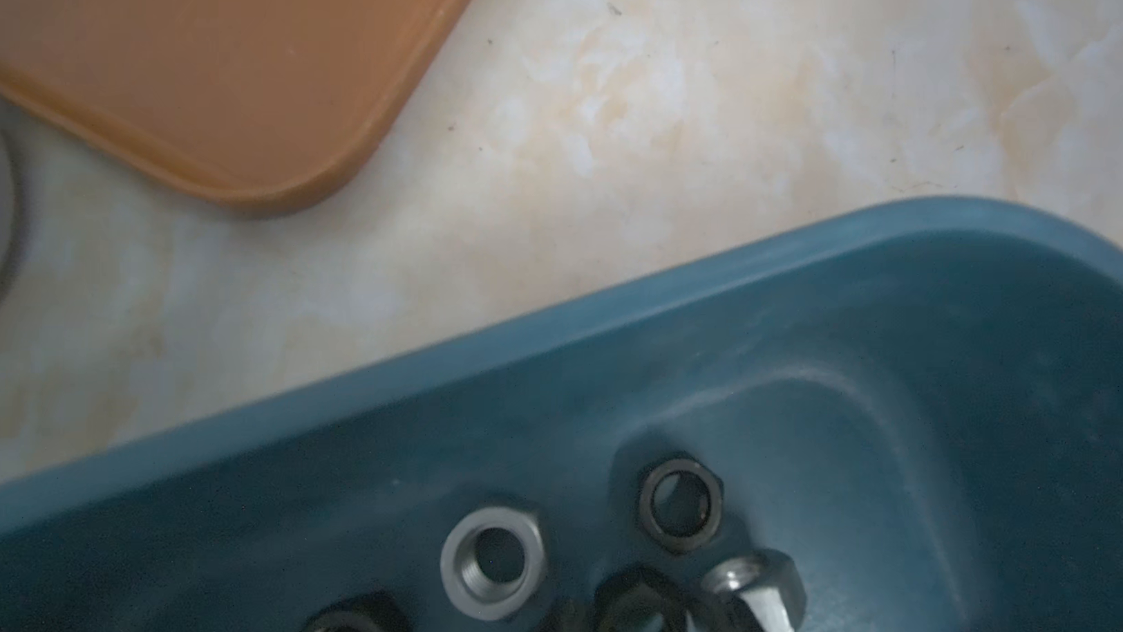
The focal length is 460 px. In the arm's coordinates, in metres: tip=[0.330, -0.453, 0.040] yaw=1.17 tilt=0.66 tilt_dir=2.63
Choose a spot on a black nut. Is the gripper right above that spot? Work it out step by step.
Black nut: at (640, 629)
Spot straight below the gripper: (629, 594)
Gap right in the image ≈ 0.003 m
Gap up in the image ≈ -0.009 m
Image right, in the arm's axes = (cos(yaw), sin(yaw)) = (cos(1.17), sin(1.17)) = (0.390, 0.921)
Image up, in the arm's axes = (-sin(yaw), cos(yaw)) = (-0.921, 0.390)
Move = gap right · image right + gap up · image up = 0.003 · (0.390, 0.921) + (-0.009) · (-0.921, 0.390) = (0.009, -0.001) m
Target = tip + move = (0.330, -0.453) + (0.009, -0.001) = (0.339, -0.454) m
Distance to move = √(0.009² + (-0.001)²) = 0.009 m
Lined up (within 0.02 m)? 0.009 < 0.02, so yes
